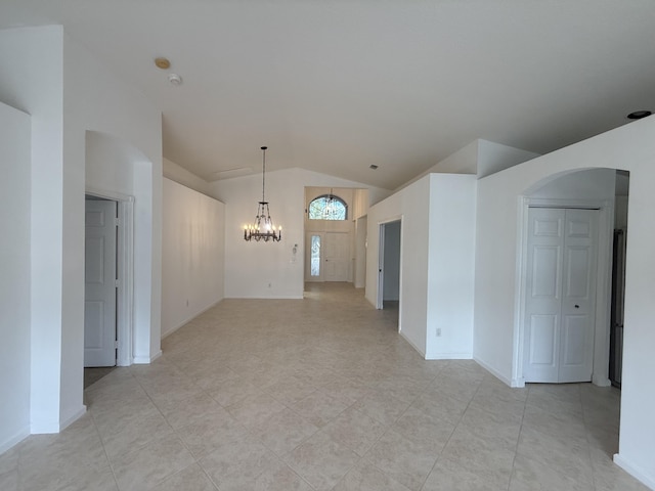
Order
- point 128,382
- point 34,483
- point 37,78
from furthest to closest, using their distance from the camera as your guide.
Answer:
point 128,382 > point 37,78 > point 34,483

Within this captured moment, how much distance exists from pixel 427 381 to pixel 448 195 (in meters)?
2.35

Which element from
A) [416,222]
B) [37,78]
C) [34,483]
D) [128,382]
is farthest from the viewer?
[416,222]

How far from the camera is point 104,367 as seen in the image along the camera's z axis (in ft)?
12.3

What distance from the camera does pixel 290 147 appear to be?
6.43 m

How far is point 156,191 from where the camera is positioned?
154 inches

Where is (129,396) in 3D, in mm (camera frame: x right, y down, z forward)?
(-1942, 1481, 3074)

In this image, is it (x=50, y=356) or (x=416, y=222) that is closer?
(x=50, y=356)

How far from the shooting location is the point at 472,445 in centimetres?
242

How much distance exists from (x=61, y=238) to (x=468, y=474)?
345 cm

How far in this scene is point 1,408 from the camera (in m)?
2.26

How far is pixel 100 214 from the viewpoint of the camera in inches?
145

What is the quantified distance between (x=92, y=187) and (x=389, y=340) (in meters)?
4.42

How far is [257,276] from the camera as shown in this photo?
859cm

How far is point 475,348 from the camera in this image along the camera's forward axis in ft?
13.8

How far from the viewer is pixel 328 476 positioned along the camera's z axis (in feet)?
6.74

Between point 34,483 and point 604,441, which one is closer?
point 34,483

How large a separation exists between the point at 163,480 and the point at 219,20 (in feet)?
11.1

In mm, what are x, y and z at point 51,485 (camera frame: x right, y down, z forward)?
(-1711, 1489, 1944)

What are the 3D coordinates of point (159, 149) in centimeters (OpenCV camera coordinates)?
(-211, -120, 393)

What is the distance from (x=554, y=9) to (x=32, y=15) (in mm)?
3745

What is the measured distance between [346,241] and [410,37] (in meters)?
9.93
